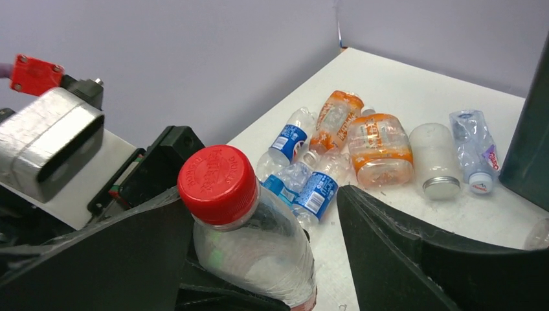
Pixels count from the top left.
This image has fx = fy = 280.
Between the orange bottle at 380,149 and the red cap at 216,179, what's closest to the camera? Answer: The red cap sits closer.
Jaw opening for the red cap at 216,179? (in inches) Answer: I'd estimate 1.1 in.
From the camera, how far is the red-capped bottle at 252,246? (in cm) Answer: 13.7 cm or so.
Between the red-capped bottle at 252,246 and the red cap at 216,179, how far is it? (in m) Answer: Close to 0.047 m.
